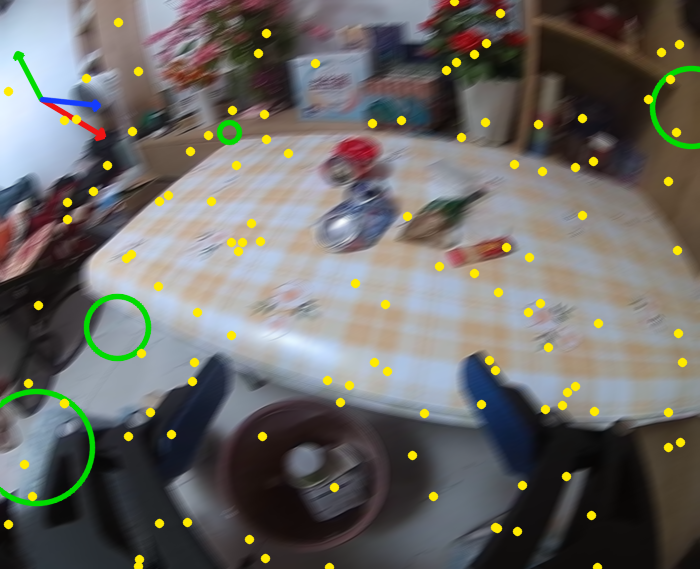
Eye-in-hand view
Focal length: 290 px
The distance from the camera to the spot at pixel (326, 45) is 88 cm.
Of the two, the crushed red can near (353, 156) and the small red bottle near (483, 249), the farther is the crushed red can.
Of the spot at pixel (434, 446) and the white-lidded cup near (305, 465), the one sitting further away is the spot at pixel (434, 446).
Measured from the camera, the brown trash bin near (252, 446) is 45 cm away.
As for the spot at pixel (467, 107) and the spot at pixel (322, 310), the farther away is the spot at pixel (467, 107).
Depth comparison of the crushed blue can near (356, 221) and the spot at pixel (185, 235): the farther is the spot at pixel (185, 235).
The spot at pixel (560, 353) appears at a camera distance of 22 cm.
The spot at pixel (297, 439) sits 55 cm from the camera.
